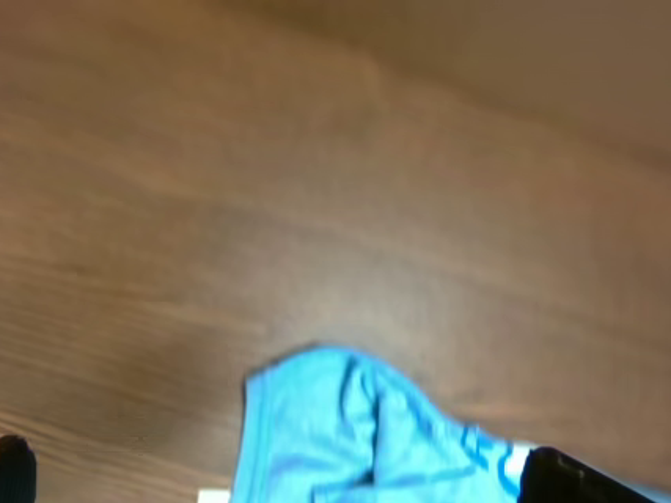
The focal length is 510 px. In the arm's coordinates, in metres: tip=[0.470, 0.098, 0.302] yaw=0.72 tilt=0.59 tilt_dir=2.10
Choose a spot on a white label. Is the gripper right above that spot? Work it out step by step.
White label: at (212, 497)
Spot straight below the gripper: (227, 373)
Gap right in the image: about -0.009 m
Gap up in the image: about -0.093 m
Image right, in the arm's axes = (cos(yaw), sin(yaw)) = (cos(0.72), sin(0.72)) = (0.752, 0.659)
Image up, in the arm's axes = (-sin(yaw), cos(yaw)) = (-0.659, 0.752)
Move = gap right * image right + gap up * image up = -0.009 * (0.752, 0.659) + (-0.093) * (-0.659, 0.752) = (0.055, -0.076) m
Target = tip + move = (0.470, 0.098) + (0.055, -0.076) = (0.525, 0.022) m
Distance to move = sqrt(0.055^2 + (-0.076)^2) = 0.094 m
Lined up (within 0.02 m)? 0.094 >= 0.02, so no
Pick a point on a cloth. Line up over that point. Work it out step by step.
Cloth: at (377, 484)
Spot straight below the gripper: (227, 373)
Gap right in the image: about 0.119 m
Gap up in the image: about -0.086 m
Image right, in the arm's axes = (cos(yaw), sin(yaw)) = (cos(0.72), sin(0.72)) = (0.752, 0.659)
Image up, in the arm's axes = (-sin(yaw), cos(yaw)) = (-0.659, 0.752)
Move = gap right * image right + gap up * image up = 0.119 * (0.752, 0.659) + (-0.086) * (-0.659, 0.752) = (0.146, 0.014) m
Target = tip + move = (0.470, 0.098) + (0.146, 0.014) = (0.616, 0.112) m
Distance to move = sqrt(0.146^2 + 0.014^2) = 0.147 m
Lined up before the move (within 0.02 m)? 0.147 >= 0.02, so no
